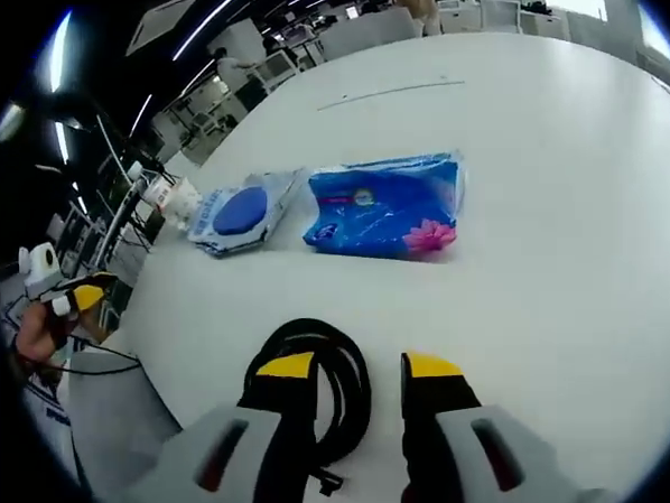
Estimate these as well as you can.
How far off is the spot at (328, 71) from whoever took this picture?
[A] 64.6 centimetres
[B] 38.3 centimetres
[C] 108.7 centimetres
A
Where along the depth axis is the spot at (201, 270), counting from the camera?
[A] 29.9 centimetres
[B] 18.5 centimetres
A
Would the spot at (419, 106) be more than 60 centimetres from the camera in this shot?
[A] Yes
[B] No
B
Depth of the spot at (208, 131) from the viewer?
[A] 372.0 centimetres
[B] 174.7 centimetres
A
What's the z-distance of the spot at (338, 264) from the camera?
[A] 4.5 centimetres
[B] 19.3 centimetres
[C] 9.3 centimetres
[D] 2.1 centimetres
B
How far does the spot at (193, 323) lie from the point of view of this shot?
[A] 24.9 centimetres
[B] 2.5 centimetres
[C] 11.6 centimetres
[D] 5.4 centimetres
A
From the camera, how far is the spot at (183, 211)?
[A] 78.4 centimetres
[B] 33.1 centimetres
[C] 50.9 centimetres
B
